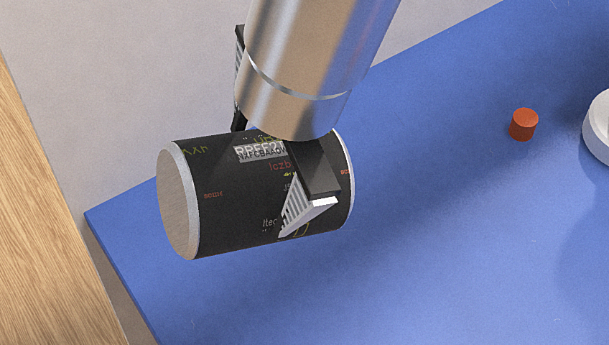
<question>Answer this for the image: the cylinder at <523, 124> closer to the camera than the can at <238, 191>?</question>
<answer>no</answer>
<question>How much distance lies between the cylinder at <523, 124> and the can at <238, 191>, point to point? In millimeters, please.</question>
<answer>approximately 505 millimetres</answer>
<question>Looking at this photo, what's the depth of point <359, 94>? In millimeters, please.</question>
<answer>approximately 973 millimetres</answer>
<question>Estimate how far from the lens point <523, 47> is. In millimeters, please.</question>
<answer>approximately 1013 millimetres</answer>
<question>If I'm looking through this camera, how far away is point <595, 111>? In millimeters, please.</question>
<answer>approximately 913 millimetres</answer>
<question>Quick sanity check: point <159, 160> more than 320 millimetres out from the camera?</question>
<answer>yes</answer>
